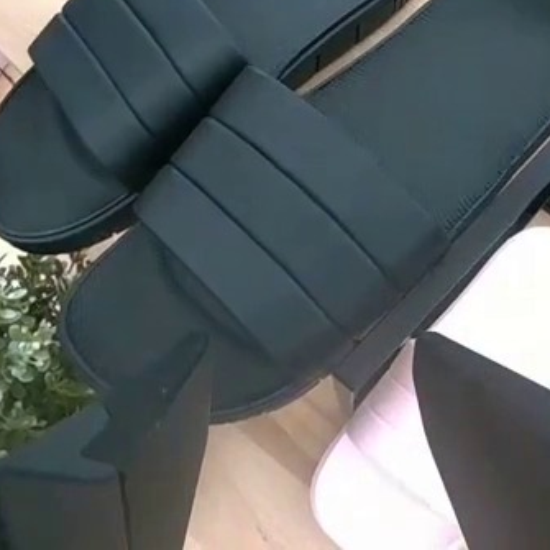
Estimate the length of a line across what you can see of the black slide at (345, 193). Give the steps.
Physical span ≈ 10.8 cm
Edge pixels: (221, 94), (434, 265)
Span in pixels = sqrt((434 - 221)^2 + (265 - 94)^2) = 273 px
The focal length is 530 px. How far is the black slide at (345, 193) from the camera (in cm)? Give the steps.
Depth = focal length * physical span / span in pixels = 530 * 10.8 / 273 = 21.0 cm
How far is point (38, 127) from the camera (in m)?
0.265
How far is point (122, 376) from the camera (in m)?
0.216
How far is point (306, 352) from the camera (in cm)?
20.0
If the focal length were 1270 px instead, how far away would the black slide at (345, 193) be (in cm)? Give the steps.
Depth = focal length * physical span / span in pixels = 1270 * 10.8 / 273 = 50.2 cm
